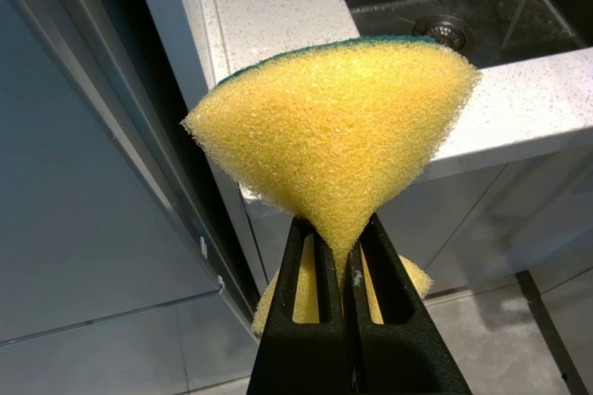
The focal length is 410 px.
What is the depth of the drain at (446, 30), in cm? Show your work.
Real size ≈ 11.1 cm
Edges: (419, 20), (472, 40)
Size in the image = sqrt((472 - 419)^2 + (40 - 20)^2) = 57 px
Depth = focal length * real size / size in the image = 410 * 11.1 / 57 = 79.8 cm
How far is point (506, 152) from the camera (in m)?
0.409
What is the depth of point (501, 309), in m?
1.105
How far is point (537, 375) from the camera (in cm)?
102.6
